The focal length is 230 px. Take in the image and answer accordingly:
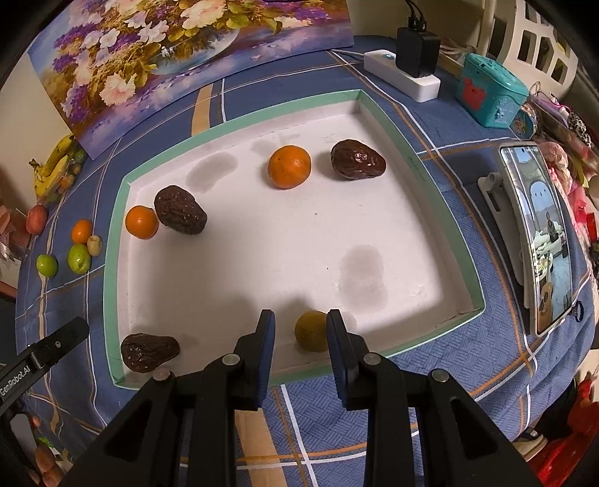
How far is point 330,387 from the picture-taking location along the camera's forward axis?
135mm

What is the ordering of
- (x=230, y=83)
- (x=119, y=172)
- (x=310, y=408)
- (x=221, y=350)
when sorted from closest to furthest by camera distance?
1. (x=310, y=408)
2. (x=221, y=350)
3. (x=119, y=172)
4. (x=230, y=83)

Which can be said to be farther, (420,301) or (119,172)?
(119,172)

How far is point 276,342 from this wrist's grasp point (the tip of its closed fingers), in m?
0.04

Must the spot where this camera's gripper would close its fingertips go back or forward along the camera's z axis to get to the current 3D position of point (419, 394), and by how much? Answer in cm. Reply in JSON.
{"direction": "back", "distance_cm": 6.7}

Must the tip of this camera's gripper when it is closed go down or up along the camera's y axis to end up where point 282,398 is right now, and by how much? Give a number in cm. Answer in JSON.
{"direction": "down", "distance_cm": 6.2}

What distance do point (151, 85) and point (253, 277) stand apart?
0.40 meters

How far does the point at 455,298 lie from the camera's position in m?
0.14

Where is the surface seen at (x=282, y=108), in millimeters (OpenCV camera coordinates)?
(-15, -149, 196)

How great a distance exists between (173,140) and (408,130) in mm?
284

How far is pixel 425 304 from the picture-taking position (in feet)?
0.46

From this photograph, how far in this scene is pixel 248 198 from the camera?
7.58 inches

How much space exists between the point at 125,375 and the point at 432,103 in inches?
17.74

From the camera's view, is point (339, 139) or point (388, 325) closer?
point (388, 325)

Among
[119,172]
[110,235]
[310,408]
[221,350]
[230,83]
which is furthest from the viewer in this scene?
[230,83]

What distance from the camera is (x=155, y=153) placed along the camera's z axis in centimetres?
24.5

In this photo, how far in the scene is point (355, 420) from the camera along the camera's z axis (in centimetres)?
12.2

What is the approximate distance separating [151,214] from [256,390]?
0.19 meters

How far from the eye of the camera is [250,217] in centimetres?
18.5

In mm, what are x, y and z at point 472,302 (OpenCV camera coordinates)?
(117, 30, 119)

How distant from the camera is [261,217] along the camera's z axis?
0.18m

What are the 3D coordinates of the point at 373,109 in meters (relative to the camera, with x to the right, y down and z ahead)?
(0.073, -0.143, 0.182)

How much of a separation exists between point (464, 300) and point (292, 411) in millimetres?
143

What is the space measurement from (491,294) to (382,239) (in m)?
0.10

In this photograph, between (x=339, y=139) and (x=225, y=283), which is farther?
(x=339, y=139)

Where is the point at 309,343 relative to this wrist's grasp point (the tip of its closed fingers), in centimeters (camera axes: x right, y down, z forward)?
(0.6, 1.7, 0.4)

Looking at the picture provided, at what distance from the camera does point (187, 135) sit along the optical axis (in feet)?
0.78
